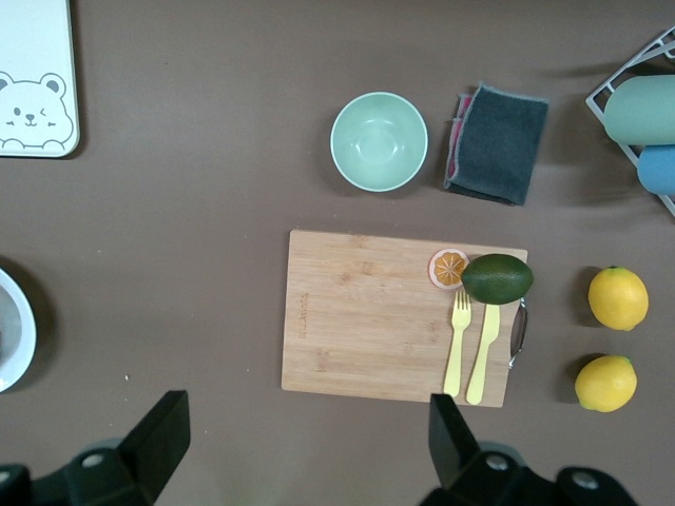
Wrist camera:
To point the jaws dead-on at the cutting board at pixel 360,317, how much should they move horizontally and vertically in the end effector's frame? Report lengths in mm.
The gripper should go 43 millimeters to the right and 78 millimeters down.

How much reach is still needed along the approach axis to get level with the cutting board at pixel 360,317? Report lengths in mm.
411 millimeters along the approach axis.

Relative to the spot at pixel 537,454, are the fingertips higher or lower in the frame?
In the frame, the fingertips appear higher than the spot at pixel 537,454.

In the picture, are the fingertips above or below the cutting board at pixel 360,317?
The fingertips appear below the cutting board at pixel 360,317 in the picture.

